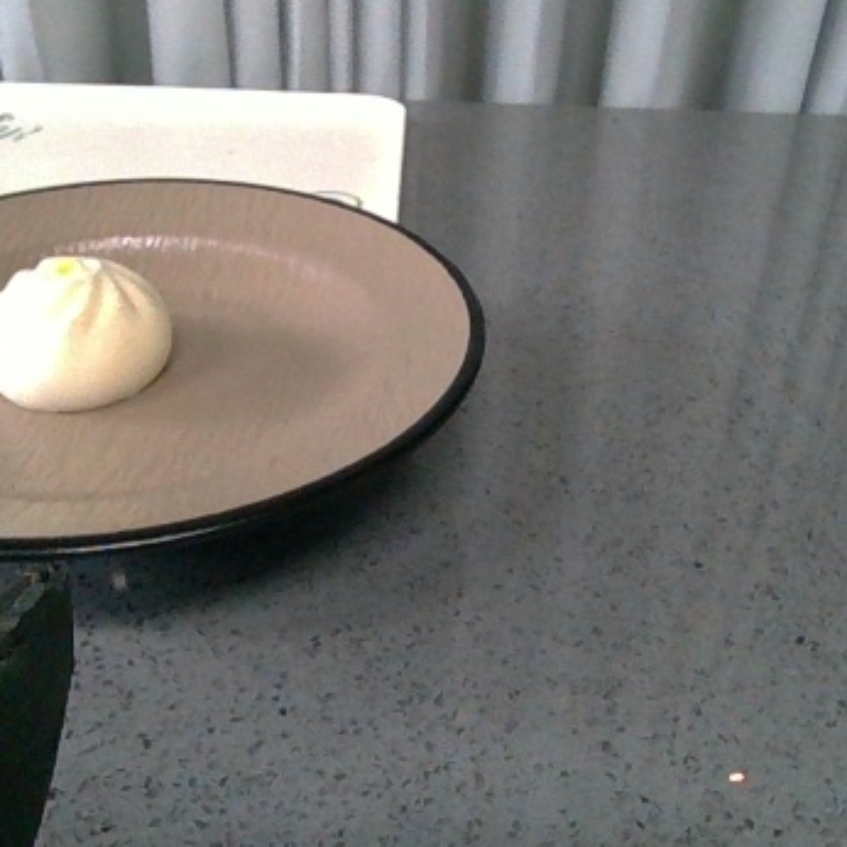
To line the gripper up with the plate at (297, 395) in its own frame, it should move 1.2in to the left and 3.6in down.
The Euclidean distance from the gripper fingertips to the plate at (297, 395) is 8.5in.
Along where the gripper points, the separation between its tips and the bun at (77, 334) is 7.2in.
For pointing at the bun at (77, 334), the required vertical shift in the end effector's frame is down.
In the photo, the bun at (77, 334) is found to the left of the gripper.
